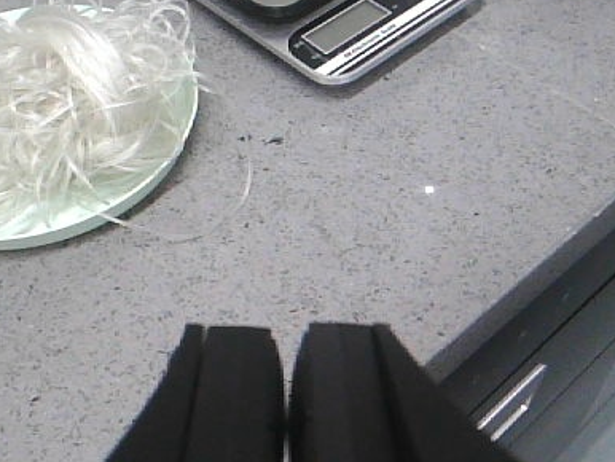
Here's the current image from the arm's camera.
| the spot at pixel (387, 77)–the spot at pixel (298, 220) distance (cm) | 12.0 |
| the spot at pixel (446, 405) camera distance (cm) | 9.2 |
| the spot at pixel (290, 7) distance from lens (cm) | 44.9 |
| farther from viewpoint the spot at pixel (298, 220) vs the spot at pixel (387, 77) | spot at pixel (387, 77) |
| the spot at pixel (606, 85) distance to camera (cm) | 44.9 |
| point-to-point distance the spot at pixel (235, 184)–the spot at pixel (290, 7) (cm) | 11.6 |
